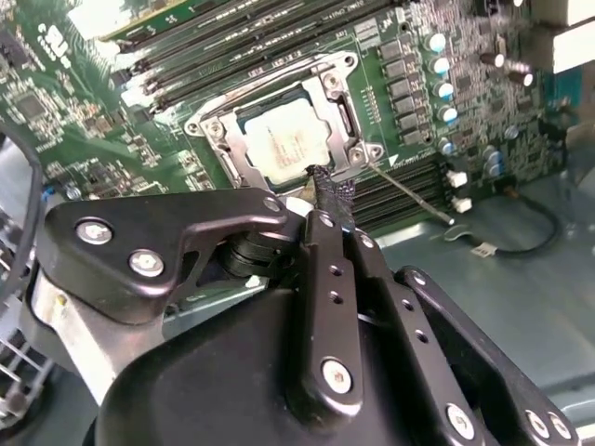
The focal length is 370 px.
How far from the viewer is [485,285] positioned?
0.20 m

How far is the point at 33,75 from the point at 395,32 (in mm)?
190

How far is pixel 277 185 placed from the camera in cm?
22.5

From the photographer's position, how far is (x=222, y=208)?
0.325ft

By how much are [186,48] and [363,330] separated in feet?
0.54

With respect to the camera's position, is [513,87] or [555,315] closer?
[555,315]

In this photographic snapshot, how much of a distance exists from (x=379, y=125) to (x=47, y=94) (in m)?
0.18

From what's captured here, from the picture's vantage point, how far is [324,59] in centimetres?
19.4

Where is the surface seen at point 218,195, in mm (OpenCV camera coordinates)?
(-22, -7, 103)

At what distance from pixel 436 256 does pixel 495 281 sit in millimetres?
39

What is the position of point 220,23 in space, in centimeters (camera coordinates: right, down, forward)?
(-3.7, -9.7, 18.0)

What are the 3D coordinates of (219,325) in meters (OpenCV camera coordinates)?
(-0.015, 0.020, 0.071)

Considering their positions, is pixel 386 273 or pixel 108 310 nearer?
pixel 108 310

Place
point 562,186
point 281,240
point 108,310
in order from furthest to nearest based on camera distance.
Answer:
point 562,186
point 281,240
point 108,310

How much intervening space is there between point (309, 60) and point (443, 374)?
6.64 inches

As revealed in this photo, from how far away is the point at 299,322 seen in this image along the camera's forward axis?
0.07 m

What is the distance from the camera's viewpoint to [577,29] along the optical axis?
16.9 centimetres

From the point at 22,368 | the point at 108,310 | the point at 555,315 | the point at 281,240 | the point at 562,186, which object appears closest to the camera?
the point at 108,310

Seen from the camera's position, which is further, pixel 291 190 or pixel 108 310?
pixel 291 190

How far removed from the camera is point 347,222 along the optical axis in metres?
0.13

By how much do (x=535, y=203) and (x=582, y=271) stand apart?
0.05 meters

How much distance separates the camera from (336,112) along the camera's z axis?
204mm

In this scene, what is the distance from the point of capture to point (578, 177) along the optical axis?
0.20 metres
